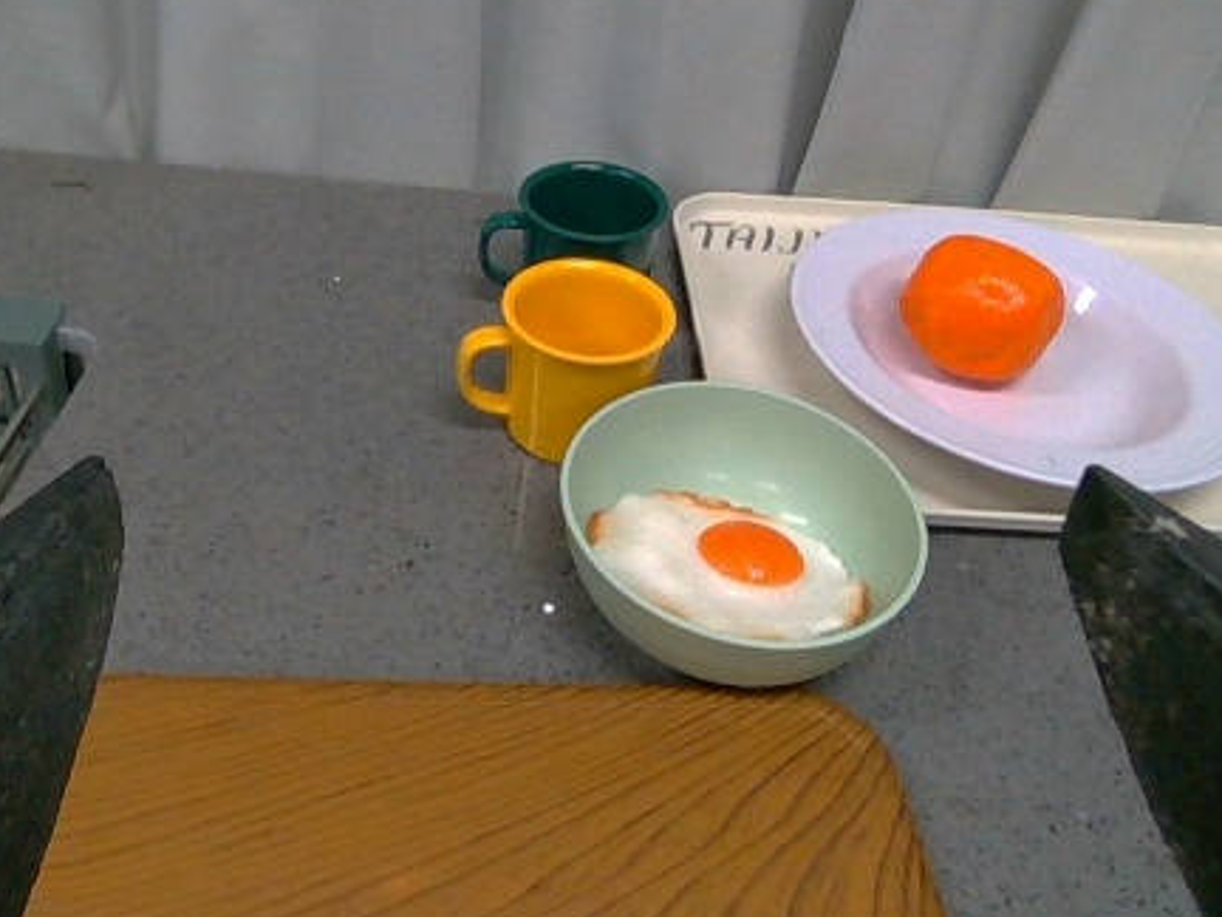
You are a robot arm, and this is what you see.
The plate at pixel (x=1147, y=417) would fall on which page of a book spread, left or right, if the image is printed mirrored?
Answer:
left
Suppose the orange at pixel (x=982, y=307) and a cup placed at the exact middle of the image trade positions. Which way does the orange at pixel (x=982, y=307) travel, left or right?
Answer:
left
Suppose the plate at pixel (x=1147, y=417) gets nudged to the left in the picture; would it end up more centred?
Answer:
yes
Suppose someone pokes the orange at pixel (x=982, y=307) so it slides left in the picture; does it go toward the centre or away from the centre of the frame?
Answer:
toward the centre
